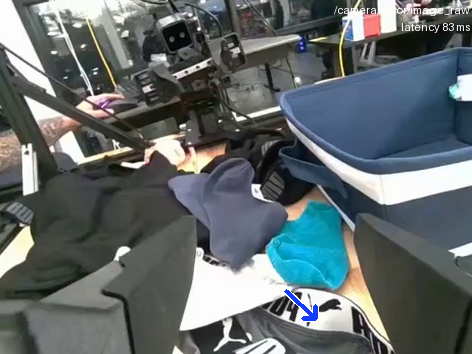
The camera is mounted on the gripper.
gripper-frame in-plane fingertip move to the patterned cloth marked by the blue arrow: 40 mm to the right and 141 mm down
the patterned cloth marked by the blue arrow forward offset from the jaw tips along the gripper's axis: 103 mm
